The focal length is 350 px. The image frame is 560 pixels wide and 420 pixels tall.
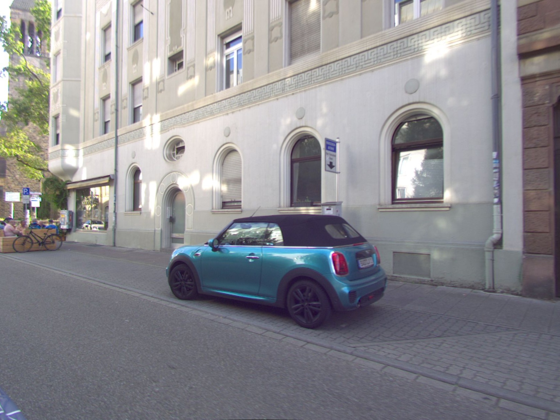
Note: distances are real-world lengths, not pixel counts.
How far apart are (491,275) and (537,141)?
2363mm

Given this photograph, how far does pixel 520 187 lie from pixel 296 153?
5554 millimetres

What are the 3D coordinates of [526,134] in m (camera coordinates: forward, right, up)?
(6.18, 4.19, 1.25)

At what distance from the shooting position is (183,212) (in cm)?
1318

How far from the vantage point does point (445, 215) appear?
23.2ft

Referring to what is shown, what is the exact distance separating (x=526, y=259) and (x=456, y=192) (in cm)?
162

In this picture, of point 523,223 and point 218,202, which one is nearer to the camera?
point 523,223

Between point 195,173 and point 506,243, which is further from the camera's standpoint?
point 195,173

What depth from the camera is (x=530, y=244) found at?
6.13 meters

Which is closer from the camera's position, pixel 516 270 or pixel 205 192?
pixel 516 270

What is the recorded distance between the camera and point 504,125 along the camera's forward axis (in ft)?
21.4

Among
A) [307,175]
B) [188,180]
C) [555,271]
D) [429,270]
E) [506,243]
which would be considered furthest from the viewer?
[188,180]

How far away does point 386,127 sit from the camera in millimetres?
7965

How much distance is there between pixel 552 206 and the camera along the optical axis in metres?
5.94

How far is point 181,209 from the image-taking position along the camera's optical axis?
13286 millimetres

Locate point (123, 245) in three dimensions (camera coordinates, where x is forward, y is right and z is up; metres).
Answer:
(15.34, -7.02, -1.57)

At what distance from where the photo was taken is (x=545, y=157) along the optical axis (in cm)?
603

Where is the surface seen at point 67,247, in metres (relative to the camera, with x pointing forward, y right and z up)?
(17.21, -10.80, -1.85)

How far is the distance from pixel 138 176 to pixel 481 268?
14.1 metres

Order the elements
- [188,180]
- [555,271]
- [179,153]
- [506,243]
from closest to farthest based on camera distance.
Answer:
[555,271] → [506,243] → [188,180] → [179,153]

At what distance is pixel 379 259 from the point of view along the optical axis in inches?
201

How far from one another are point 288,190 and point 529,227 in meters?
5.46

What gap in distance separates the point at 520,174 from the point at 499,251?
4.37ft
